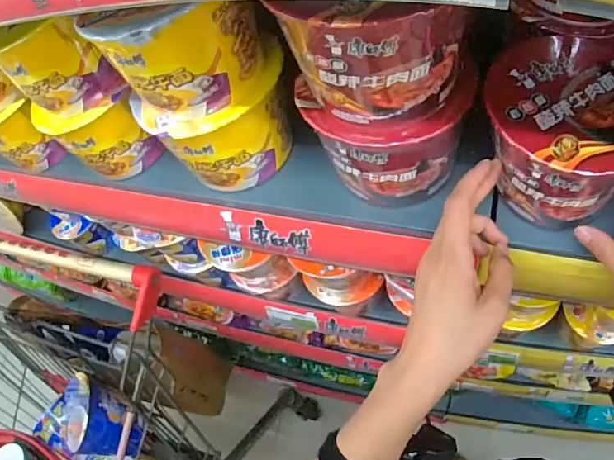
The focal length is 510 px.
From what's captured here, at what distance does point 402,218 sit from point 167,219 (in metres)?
0.233

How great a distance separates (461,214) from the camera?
329mm

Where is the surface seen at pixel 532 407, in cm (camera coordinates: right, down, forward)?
(48.5, 39.4, 98.6)

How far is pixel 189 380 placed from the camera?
2.973ft

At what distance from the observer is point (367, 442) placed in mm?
331

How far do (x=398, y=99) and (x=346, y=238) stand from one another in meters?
0.155

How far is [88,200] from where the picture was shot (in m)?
0.531

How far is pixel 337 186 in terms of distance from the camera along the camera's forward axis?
44.8 centimetres

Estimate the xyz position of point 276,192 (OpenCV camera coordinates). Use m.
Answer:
(-0.027, -0.034, 0.457)

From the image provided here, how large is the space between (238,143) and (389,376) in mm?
216

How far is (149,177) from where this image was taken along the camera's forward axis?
500 millimetres

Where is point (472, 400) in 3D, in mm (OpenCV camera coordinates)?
(370, 393, 1074)

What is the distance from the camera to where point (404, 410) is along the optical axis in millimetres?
324

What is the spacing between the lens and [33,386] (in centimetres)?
92.9

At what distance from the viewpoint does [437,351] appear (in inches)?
12.46
